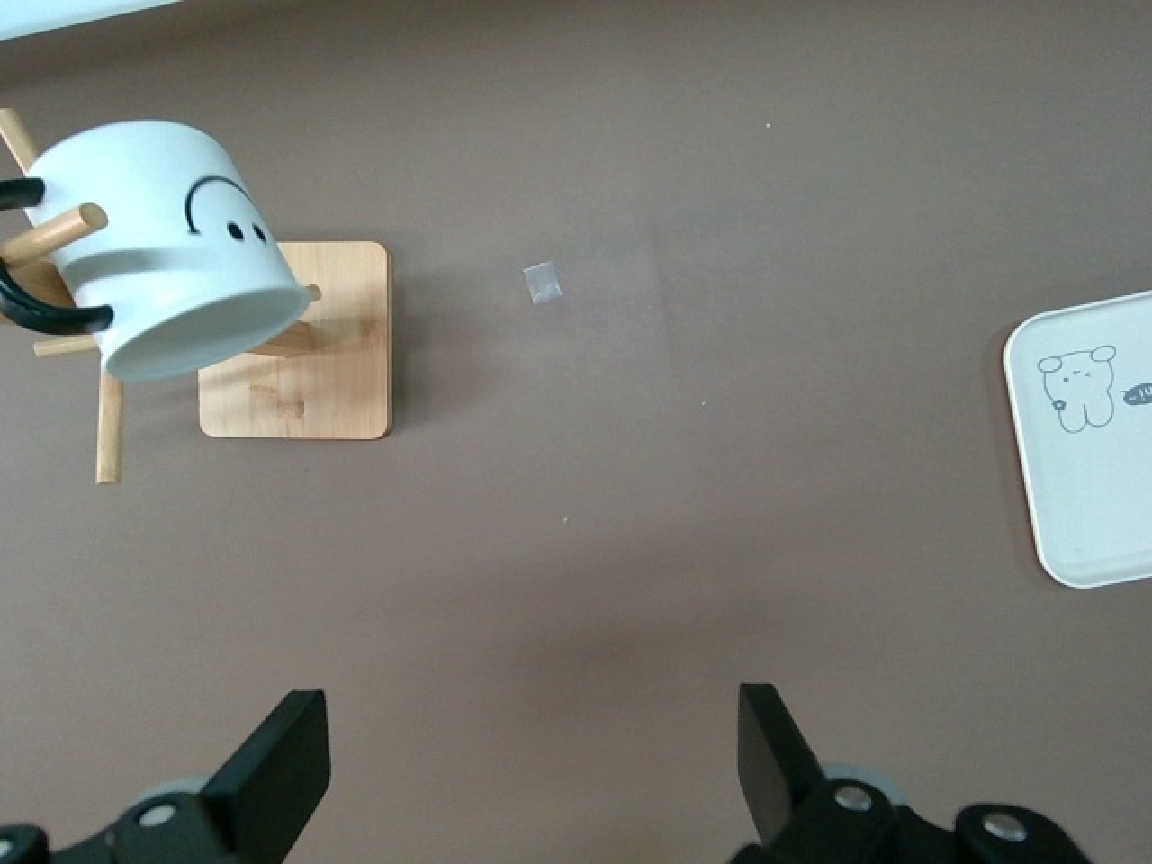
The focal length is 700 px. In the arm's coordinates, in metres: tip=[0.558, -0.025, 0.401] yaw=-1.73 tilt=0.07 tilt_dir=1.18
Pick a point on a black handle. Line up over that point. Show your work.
Black handle: pixel (22, 306)
Where the gripper would land: (605, 480)
Gap right in the picture ≈ -0.192 m
Gap up in the picture ≈ 0.107 m
Picture right, in the arm's axes = (cos(yaw), sin(yaw)) = (cos(-1.73), sin(-1.73)) = (-0.159, -0.987)
Picture up, in the arm's axes = (-sin(yaw), cos(yaw)) = (0.987, -0.159)
Move = gap right · picture right + gap up · picture up = -0.192 · (-0.159, -0.987) + 0.107 · (0.987, -0.159) = (0.136, 0.172) m
Target = tip + move = (0.558, -0.025) + (0.136, 0.172) = (0.694, 0.147) m
Distance to move = √(0.136² + 0.172²) = 0.219 m
Already lined up (within 0.02 m)? 0.219 ≥ 0.02, so no
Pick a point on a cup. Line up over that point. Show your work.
Cup: pixel (186, 283)
Where the gripper would land: (605, 480)
Gap right in the picture ≈ -0.159 m
Gap up in the picture ≈ 0.120 m
Picture right, in the arm's axes = (cos(yaw), sin(yaw)) = (cos(-1.73), sin(-1.73)) = (-0.159, -0.987)
Picture up, in the arm's axes = (-sin(yaw), cos(yaw)) = (0.987, -0.159)
Move = gap right · picture right + gap up · picture up = -0.159 · (-0.159, -0.987) + 0.120 · (0.987, -0.159) = (0.144, 0.138) m
Target = tip + move = (0.558, -0.025) + (0.144, 0.138) = (0.702, 0.113) m
Distance to move = √(0.144² + 0.138²) = 0.199 m
Already lined up (within 0.02 m)? 0.199 ≥ 0.02, so no
